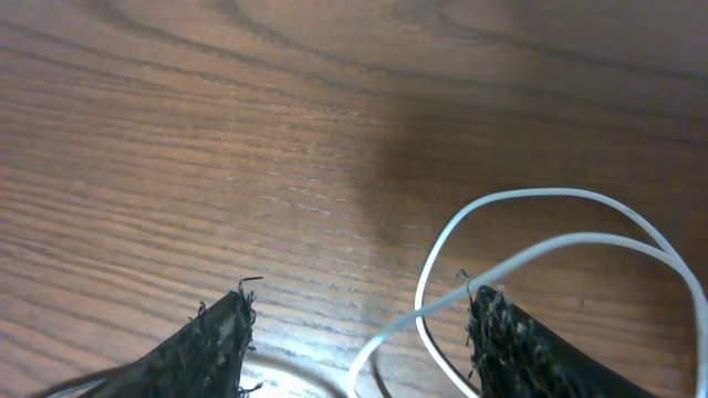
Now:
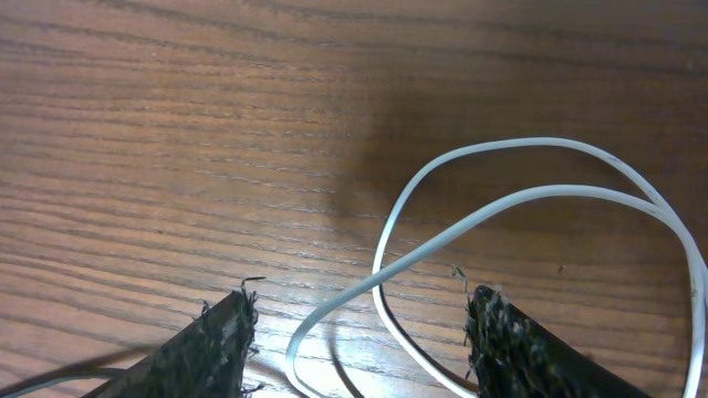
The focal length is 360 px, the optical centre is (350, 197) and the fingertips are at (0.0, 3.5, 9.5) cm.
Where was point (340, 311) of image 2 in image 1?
[385, 331]
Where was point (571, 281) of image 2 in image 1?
[590, 315]
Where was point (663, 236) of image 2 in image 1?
[672, 280]
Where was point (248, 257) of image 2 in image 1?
[303, 275]
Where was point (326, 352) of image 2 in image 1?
[369, 365]
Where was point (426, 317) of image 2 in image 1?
[461, 339]
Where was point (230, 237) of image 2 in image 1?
[288, 256]
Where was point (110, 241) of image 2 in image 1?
[178, 253]
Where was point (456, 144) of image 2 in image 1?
[491, 189]
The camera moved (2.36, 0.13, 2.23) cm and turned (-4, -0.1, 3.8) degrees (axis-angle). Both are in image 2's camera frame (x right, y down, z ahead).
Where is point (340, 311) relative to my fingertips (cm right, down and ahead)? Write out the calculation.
Same point in image 1: (385, 331)
Lens distortion: small
With the camera's turn undone = (385, 331) rotated by (4, 0.1, -3.8) degrees = (393, 301)
Parallax in x = 393 - 340 = 53 px
Pixels from centre = 393 - 350 = 43 px
Depth = (focal length * move right - pixels from centre * move ahead) / parallax = (360 * 2.36 - 43 * 2.23) / 53 = (849.6 - 95.89) / 53 = 753.71 / 53 = 14.2 cm
Right of the camera = (x - centre x) * depth / focal length = (340 - 350) * 14.2 / 360 = -0.4 cm
Down from the camera = (y - centre y) * depth / focal length = (311 - 197) * 14.2 / 360 = 4.5 cm
From the fingertips = (right, down, depth) - fingertips = (-0.4, 4.5, 14.2) - (0.0, 3.5, 9.5) = (-0.4, 1.0, 4.7) cm
Is that point where the fingertips would close? no
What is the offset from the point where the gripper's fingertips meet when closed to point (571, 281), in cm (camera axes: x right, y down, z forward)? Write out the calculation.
Same point in image 1: (590, 315)
Lens distortion: small
With the camera's turn undone = (590, 315) rotated by (4, 0.1, -3.8) degrees = (593, 272)
Parallax in x = 593 - 571 = 22 px
Pixels from centre = 593 - 350 = 243 px
Depth = (focal length * move right - pixels from centre * move ahead) / parallax = (360 * 2.36 - 243 * 2.23) / 22 = (849.6 - 541.89) / 22 = 307.71 / 22 = 14.0 cm
Right of the camera = (x - centre x) * depth / focal length = (571 - 350) * 14.0 / 360 = 8.6 cm
Down from the camera = (y - centre y) * depth / focal length = (281 - 197) * 14.0 / 360 = 3.3 cm
From the fingertips = (right, down, depth) - fingertips = (8.6, 3.3, 14.0) - (0.0, 3.5, 9.5) = (8.6, -0.2, 4.5) cm
Is that point where the fingertips would close? no
